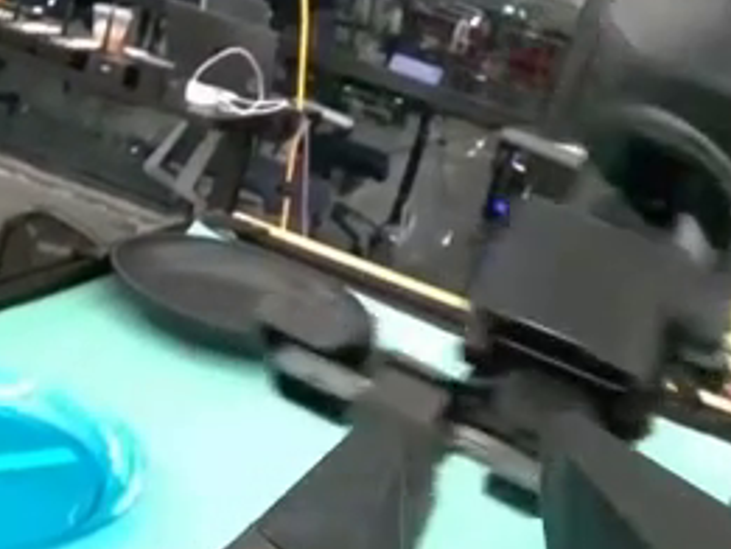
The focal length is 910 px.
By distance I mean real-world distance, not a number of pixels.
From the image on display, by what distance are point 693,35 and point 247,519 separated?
0.304m

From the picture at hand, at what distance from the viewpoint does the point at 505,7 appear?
3.369 meters

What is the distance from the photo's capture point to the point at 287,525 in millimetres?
75

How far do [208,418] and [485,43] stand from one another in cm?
307.0

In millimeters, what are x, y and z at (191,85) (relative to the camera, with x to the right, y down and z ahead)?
(-416, -452, 2192)

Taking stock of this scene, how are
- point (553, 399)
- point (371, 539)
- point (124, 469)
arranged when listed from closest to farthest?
1. point (371, 539)
2. point (553, 399)
3. point (124, 469)

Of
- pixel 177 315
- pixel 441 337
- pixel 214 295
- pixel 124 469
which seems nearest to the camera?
pixel 124 469

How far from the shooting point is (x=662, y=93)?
241 mm

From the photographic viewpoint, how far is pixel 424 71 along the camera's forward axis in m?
3.444

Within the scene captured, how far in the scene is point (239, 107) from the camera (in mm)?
2224

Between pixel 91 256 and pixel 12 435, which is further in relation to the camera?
pixel 91 256

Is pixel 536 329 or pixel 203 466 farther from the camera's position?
pixel 203 466

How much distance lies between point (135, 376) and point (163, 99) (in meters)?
1.756

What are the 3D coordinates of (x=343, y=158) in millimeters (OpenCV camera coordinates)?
(-86, -448, 3526)

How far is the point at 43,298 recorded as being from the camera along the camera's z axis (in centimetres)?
60.3

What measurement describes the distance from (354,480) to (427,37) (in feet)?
11.391

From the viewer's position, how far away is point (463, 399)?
0.269 meters

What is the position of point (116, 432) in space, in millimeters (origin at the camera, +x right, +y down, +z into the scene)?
(-122, 78, 445)

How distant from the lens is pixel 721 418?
2.428ft

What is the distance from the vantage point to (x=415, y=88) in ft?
11.114

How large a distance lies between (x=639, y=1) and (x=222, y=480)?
315 mm

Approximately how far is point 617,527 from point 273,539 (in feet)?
0.098

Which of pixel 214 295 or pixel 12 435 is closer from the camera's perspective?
pixel 12 435
